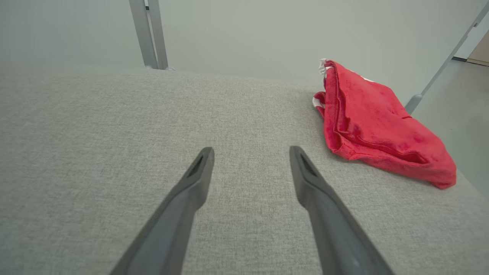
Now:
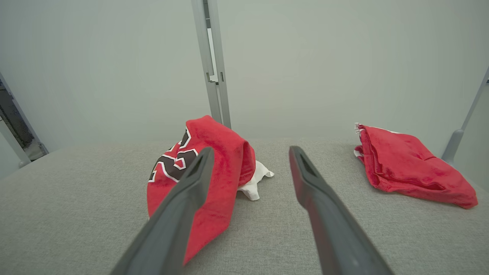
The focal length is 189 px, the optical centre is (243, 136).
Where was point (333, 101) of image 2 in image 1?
[300, 39]
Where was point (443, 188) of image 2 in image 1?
[424, 160]
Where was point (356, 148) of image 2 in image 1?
[316, 95]
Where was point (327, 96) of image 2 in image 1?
[294, 32]
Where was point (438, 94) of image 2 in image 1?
[411, 51]
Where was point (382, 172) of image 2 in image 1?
[347, 130]
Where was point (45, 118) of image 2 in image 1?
out of view
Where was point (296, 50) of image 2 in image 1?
out of view
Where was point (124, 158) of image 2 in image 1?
out of view
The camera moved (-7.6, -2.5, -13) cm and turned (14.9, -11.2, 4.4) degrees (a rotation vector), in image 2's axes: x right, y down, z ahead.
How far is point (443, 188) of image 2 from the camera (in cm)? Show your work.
Match in image 1: (424, 160)
Lens distortion: too large to triangulate
Estimated depth ≈ 26.6 cm
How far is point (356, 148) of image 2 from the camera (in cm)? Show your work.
Match in image 1: (316, 95)
Lens distortion: small
With the camera's turn undone = (316, 95) rotated by (-14.9, 11.2, -4.4) degrees = (358, 136)
Shift in y = 136 - 148 = -12 px
Pixels from centre = 136 - 136 = 0 px
Depth = (focal length · move down - pixels from centre · move ahead) / shift = (189 · (-2.5) - 0 · (-13)) / (-12) = (-472.5 - 0) / (-12) = -472.5 / (-12) = 39.4 cm
